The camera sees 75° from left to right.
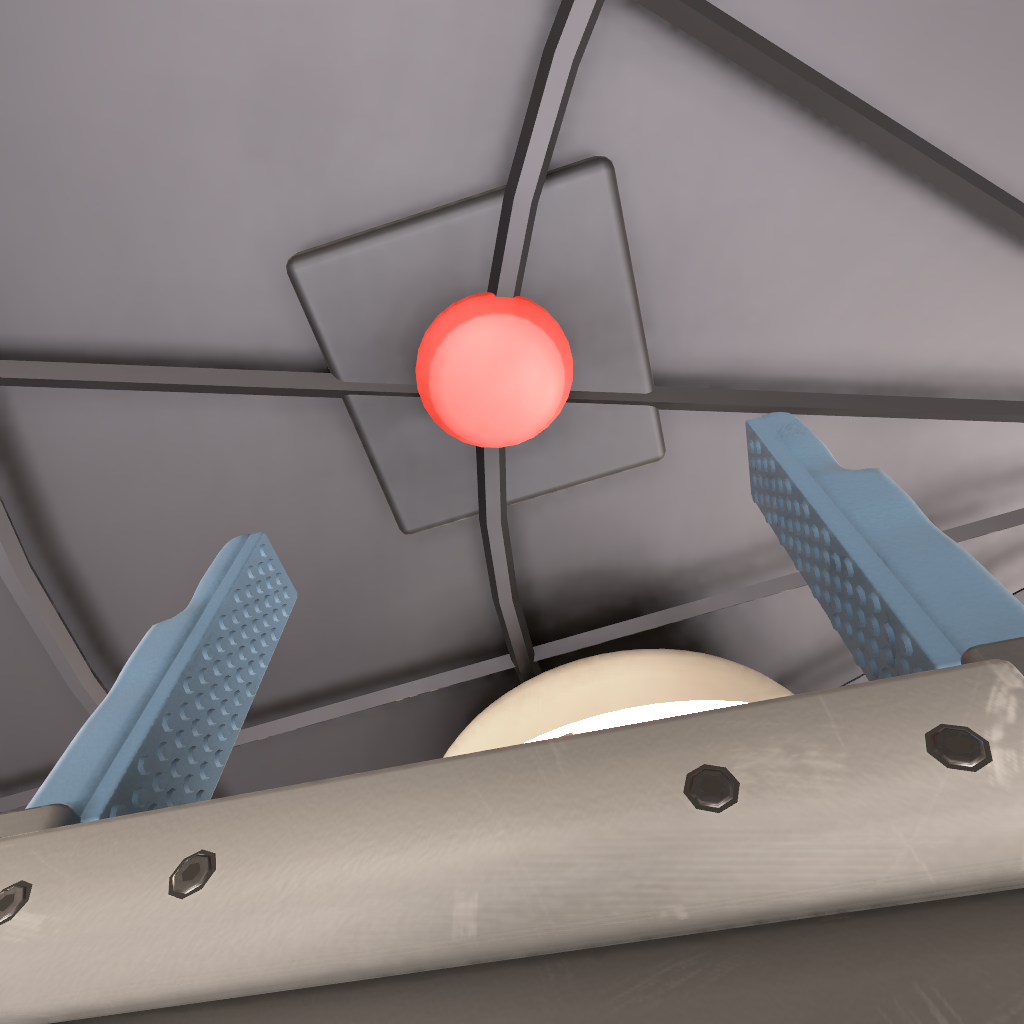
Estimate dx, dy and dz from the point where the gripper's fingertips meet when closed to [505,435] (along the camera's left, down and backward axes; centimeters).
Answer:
(0.0, -2.4, -5.3)

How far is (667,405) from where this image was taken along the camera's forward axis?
0.735 ft

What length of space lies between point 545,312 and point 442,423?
4.6cm

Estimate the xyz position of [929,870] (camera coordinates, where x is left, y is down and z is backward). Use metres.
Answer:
(-0.031, 0.026, -0.049)

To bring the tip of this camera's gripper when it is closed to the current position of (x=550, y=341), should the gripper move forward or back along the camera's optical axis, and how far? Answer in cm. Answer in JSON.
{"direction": "forward", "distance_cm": 4.4}

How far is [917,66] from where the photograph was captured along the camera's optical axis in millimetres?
195

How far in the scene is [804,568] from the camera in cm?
12.1

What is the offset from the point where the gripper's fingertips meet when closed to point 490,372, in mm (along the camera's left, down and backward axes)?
(5, -42, -43)

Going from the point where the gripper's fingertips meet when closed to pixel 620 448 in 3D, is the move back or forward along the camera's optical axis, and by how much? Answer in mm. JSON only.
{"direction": "forward", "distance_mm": 76}

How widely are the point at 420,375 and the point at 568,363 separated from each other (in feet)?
0.150

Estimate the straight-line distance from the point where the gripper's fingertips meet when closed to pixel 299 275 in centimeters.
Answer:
9.9

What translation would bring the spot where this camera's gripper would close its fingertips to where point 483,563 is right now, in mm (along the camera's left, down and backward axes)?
(10, 20, -111)

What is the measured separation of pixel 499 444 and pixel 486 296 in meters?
0.045

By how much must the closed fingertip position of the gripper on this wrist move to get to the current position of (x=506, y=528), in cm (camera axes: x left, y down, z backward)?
(0.0, 0.6, -8.6)

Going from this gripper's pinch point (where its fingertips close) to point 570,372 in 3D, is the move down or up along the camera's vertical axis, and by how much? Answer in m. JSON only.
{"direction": "up", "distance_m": 0.044}

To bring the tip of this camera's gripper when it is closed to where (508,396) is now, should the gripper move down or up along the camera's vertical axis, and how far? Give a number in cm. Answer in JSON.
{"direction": "up", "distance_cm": 3.5}

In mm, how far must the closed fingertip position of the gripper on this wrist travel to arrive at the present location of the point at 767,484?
57

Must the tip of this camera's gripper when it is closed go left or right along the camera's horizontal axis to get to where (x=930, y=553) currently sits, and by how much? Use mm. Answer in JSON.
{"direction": "right", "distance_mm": 61}

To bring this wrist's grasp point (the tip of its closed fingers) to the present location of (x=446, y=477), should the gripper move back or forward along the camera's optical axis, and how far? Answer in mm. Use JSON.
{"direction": "forward", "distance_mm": 75}

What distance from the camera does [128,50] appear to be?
0.175 meters
